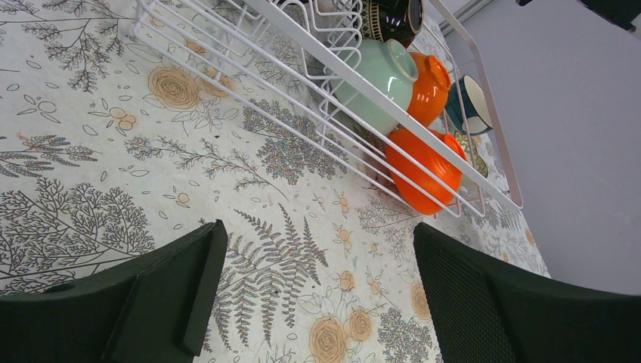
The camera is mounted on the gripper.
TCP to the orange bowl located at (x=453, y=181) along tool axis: 16 centimeters
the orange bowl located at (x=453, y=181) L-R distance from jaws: right: 15 centimeters
